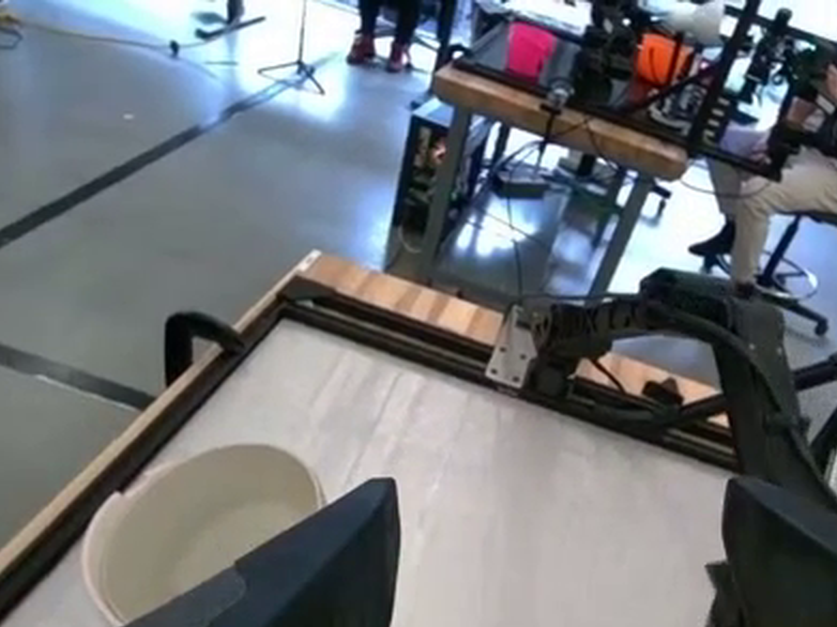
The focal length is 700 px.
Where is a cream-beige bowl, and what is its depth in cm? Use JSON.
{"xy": [215, 503], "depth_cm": 58.2}
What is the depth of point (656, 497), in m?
0.855
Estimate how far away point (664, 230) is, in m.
3.461
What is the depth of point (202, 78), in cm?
353.9
